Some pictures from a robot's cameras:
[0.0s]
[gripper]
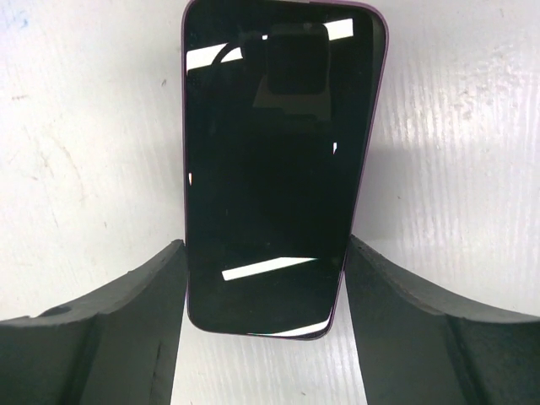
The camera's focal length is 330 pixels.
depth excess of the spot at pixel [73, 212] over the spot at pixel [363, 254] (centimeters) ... 7
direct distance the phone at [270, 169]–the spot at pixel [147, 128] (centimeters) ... 8
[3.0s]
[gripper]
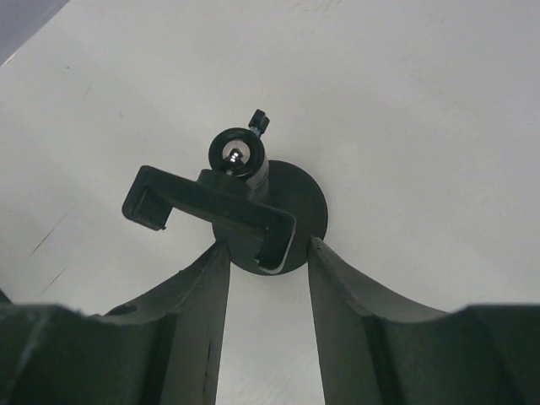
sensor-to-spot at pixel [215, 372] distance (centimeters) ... 11
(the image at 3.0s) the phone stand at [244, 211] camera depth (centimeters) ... 14
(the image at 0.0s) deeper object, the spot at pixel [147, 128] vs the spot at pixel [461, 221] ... spot at pixel [147, 128]
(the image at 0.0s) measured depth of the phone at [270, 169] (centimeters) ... 12
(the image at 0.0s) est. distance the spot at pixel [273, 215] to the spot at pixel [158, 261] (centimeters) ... 5
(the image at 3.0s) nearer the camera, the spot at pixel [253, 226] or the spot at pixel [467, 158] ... spot at pixel [253, 226]
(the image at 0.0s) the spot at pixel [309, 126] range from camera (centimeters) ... 12
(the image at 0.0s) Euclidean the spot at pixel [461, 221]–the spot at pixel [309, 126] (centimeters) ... 8
